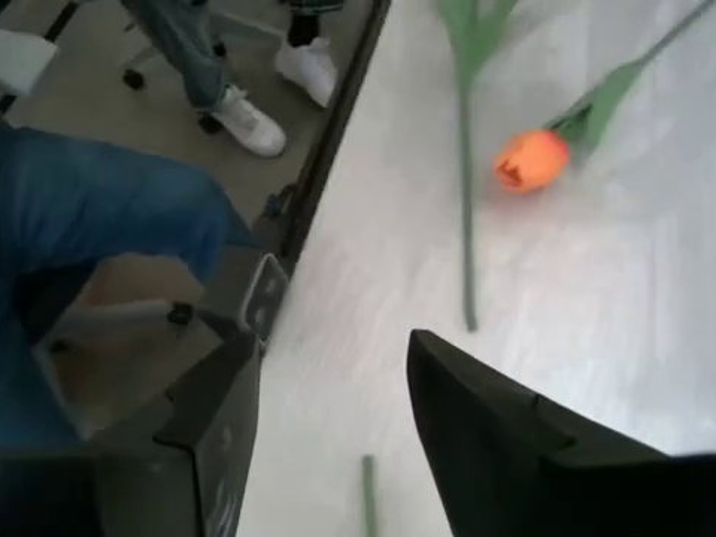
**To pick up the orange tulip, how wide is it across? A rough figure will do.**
Around 4 cm, I'd say.

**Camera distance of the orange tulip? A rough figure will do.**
I'd say 27 cm.

